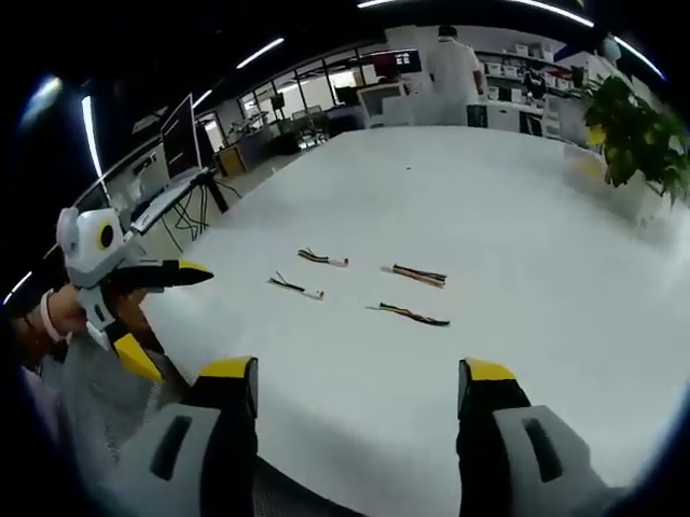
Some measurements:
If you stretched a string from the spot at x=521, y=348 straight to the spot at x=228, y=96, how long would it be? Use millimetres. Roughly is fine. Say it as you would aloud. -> seven thousand eighty-three millimetres
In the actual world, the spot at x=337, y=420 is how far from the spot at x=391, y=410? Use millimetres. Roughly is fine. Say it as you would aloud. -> forty-eight millimetres
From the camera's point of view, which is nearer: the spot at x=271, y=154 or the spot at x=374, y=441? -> the spot at x=374, y=441
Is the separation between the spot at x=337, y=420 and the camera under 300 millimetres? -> yes
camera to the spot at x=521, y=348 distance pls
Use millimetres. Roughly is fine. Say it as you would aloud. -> one hundred sixty-five millimetres
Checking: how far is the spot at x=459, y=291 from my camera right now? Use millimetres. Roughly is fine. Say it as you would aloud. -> two hundred thirty-five millimetres
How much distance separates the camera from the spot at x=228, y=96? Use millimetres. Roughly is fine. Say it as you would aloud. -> four thousand two hundred twenty-eight millimetres
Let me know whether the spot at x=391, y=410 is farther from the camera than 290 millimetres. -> no
